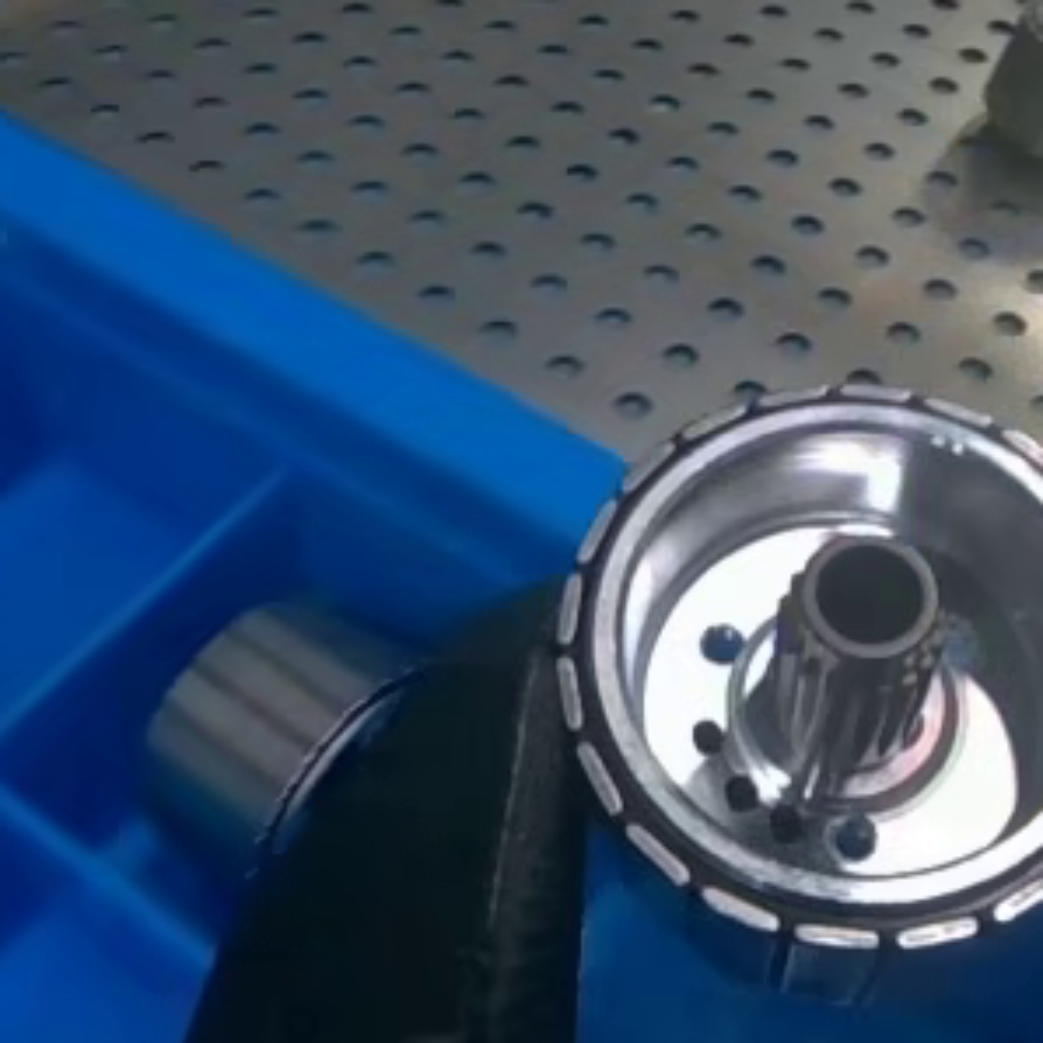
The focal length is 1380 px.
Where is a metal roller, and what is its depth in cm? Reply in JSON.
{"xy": [862, 645], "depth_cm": 8.3}
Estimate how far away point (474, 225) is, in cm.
27.0
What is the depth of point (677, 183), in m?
0.282
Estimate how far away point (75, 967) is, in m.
0.163
